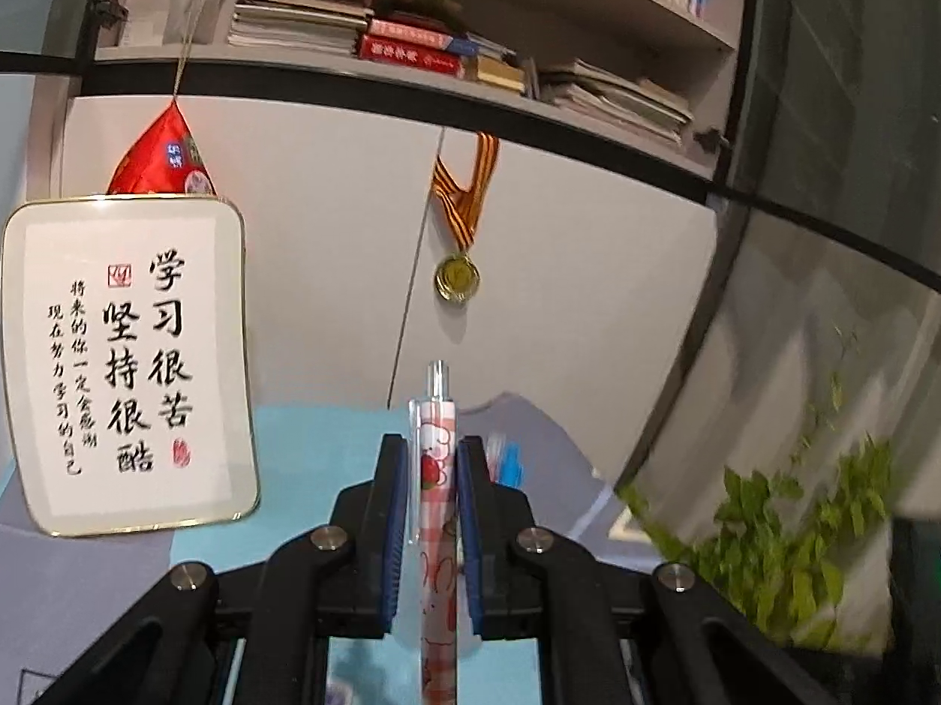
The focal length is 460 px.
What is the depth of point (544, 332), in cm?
71.8
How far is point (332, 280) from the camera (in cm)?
60.6
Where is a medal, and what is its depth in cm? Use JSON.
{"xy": [458, 279], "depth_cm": 62.8}
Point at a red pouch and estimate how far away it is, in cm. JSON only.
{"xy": [162, 160], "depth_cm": 41.0}
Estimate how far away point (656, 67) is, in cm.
79.5
